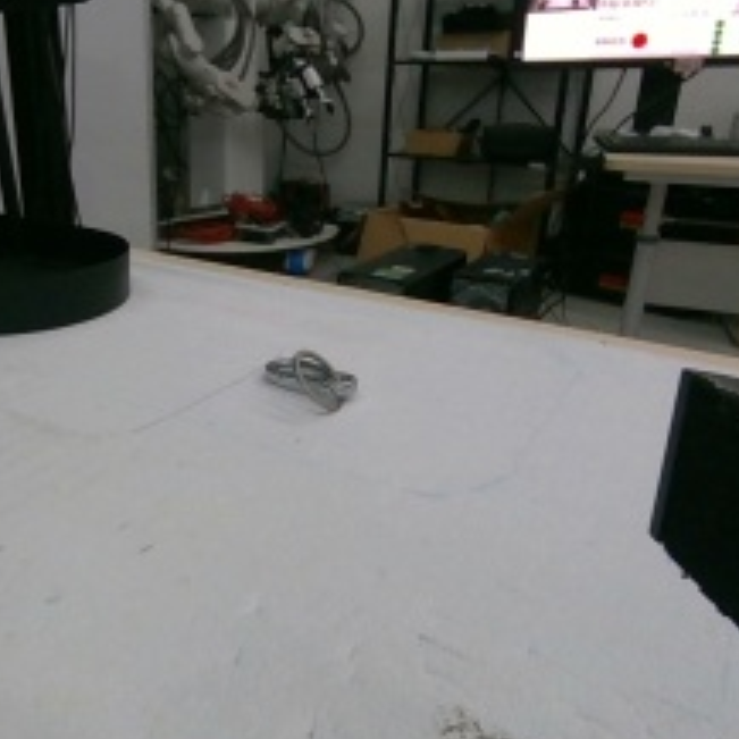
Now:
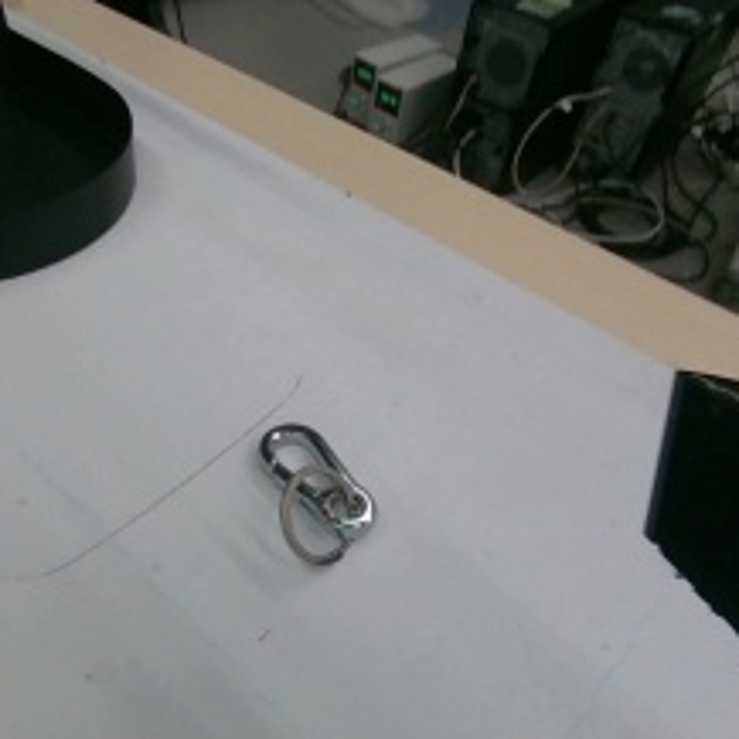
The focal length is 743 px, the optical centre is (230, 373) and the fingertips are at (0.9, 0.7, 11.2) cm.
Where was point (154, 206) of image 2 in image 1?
[148, 297]
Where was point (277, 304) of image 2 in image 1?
[255, 326]
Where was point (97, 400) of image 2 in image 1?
[139, 368]
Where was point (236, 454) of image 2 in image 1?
[249, 381]
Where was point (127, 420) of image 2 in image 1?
[165, 374]
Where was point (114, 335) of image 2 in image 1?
[140, 345]
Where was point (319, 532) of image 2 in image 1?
[317, 402]
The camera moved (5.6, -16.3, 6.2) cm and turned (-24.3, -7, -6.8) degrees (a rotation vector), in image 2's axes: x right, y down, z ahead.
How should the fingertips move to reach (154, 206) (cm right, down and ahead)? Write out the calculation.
In image 1: (148, 297)
Lens distortion: small
Corrected for the turn = (148, 297) rotated by (24.3, 7, 6.8) degrees = (267, -62)
Disparity in y = -62 - 206 = -268 px
Pixels from centre = -62 - 373 = -435 px
Depth = (focal length * move down - pixels from centre * move ahead) / disparity = (743 * (-16.3) - (-435) * 6.2) / (-268) = (-12110.9 - (-2697)) / (-268) = -9413.9 / (-268) = 35.1 cm
Right of the camera = (x - centre x) * depth / focal length = (154 - 230) * 35.1 / 743 = -3.6 cm
Down from the camera = (y - centre y) * depth / focal length = (206 - 373) * 35.1 / 743 = -7.9 cm
From the fingertips = (right, down, depth) - fingertips = (-3.6, -7.9, 35.1) - (0.9, 0.7, 11.2) = (-4.5, -8.6, 23.9) cm
Is that point where the fingertips would close? no
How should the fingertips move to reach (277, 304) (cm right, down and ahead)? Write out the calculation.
In image 1: (255, 326)
Lens distortion: small
Corrected for the turn = (255, 326) rotated by (24.3, 7, 6.8) degrees = (384, -13)
Disparity in y = -13 - 304 = -317 px
Pixels from centre = -13 - 373 = -386 px
Depth = (focal length * move down - pixels from centre * move ahead) / disparity = (743 * (-16.3) - (-386) * 6.2) / (-317) = (-12110.9 - (-2393.2)) / (-317) = -9717.7 / (-317) = 30.7 cm
Right of the camera = (x - centre x) * depth / focal length = (277 - 230) * 30.7 / 743 = 1.9 cm
Down from the camera = (y - centre y) * depth / focal length = (304 - 373) * 30.7 / 743 = -2.9 cm
From the fingertips = (right, down, depth) - fingertips = (1.9, -2.9, 30.7) - (0.9, 0.7, 11.2) = (1.0, -3.6, 19.5) cm
Is that point where the fingertips would close? no
